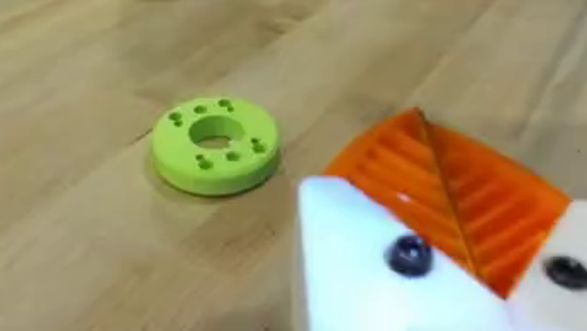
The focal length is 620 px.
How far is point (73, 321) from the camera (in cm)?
32.8
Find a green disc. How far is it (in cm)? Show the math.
Pixel: (216, 133)
Edges: (151, 145), (279, 145)
Size in the image = 279 - 151 = 128 px
True size ≈ 8.6 cm
Distance from the camera = focal length × true size / size in the image = 620 × 8.6 / 128 = 41.7 cm
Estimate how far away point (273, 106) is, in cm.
49.0
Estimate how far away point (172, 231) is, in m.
0.380
